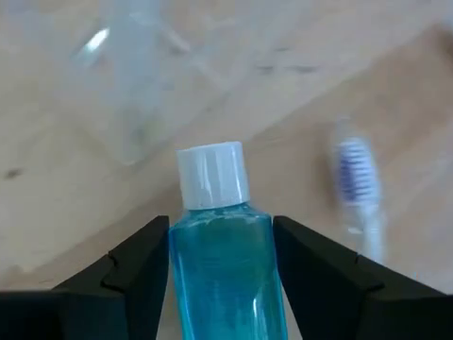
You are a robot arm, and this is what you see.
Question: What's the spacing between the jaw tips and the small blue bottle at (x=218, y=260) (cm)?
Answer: The small blue bottle at (x=218, y=260) is 1.7 centimeters away.

